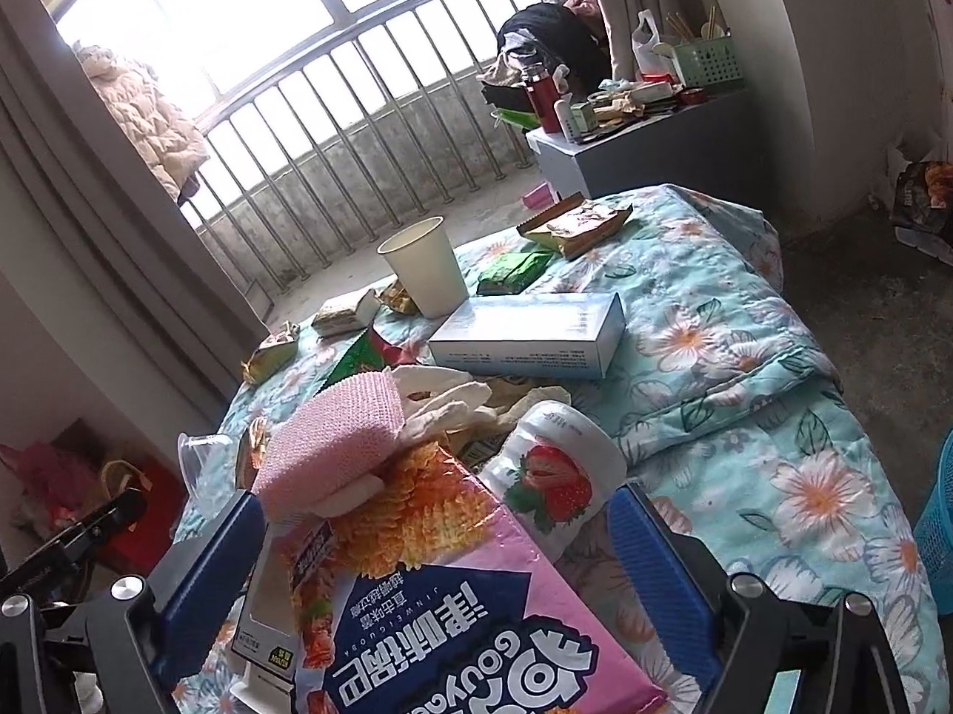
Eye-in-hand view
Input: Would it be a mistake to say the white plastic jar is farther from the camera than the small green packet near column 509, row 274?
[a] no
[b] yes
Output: b
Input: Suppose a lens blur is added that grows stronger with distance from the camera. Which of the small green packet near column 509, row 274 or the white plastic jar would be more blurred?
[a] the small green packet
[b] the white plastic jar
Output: a
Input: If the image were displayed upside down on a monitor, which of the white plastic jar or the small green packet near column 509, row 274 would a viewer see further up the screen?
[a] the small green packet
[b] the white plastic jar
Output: b
